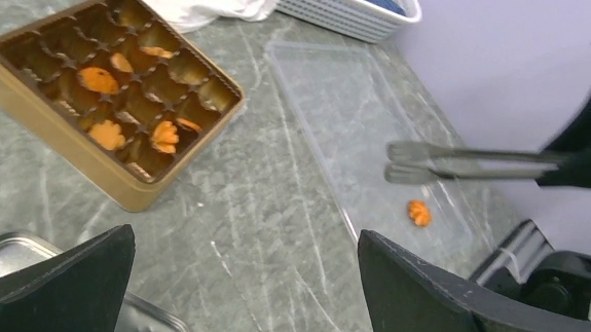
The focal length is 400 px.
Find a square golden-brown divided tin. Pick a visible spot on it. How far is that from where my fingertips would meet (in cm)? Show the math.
Where the fingertips would meet: pixel (244, 237), depth ≈ 14.9 cm
Square golden-brown divided tin: pixel (99, 76), depth ≈ 39.1 cm
Forward = object depth − fingertip depth = 39.1 − 14.9 = 24.2 cm
Right of the fingertips ≈ -15.2 cm
Down from the fingertips ≈ -12.8 cm
Straight-line distance = √(forward² + right² + down²) = √(24.2² + (-15.2)² + (-12.8)²) = 31.3 cm
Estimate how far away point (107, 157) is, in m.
0.341
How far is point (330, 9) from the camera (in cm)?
66.5
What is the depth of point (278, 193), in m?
0.491
